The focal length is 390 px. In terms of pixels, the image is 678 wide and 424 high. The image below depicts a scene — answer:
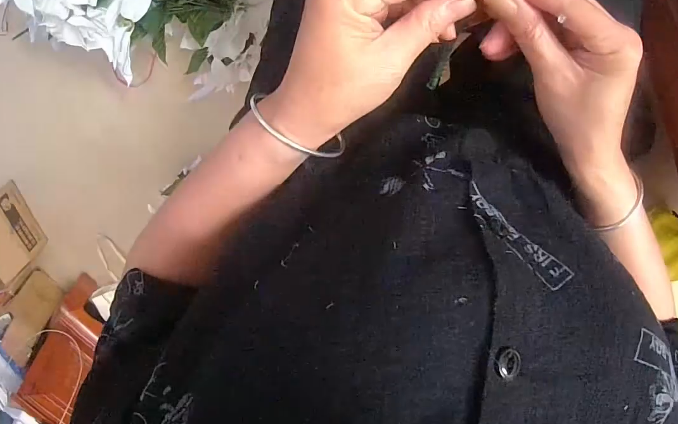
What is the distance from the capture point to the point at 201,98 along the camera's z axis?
0.70 m

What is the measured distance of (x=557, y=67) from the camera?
6.71 inches

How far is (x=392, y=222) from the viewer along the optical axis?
0.17 meters

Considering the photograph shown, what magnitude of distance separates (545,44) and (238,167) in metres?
0.19

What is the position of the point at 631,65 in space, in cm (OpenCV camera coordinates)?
(14.8, -7.9, 14.9)

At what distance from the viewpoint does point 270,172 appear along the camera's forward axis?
233 mm

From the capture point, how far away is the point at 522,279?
0.15 meters

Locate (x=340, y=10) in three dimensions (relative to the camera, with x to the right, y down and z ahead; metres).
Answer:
(-0.002, -0.095, 0.167)

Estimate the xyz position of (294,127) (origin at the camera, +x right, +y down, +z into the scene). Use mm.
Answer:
(-25, -46, 209)

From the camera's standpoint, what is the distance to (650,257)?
0.22 metres

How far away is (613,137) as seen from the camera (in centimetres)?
18.2

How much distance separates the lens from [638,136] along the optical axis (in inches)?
22.92

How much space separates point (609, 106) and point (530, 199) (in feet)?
0.23

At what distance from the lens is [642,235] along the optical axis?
216 mm

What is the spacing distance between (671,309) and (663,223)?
35.8 cm
